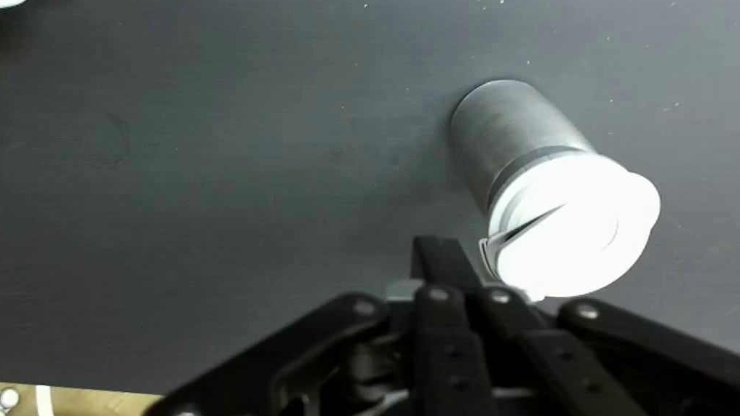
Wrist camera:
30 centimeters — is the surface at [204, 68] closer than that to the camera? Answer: no
